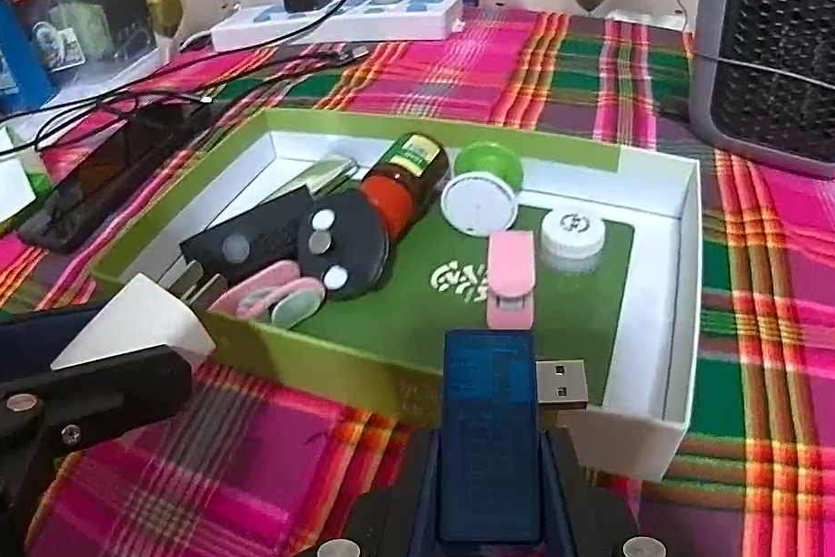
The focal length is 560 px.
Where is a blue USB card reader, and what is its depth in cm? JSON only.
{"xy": [492, 423], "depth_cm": 11.7}
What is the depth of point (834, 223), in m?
0.266
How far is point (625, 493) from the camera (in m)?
0.167
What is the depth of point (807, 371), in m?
0.196
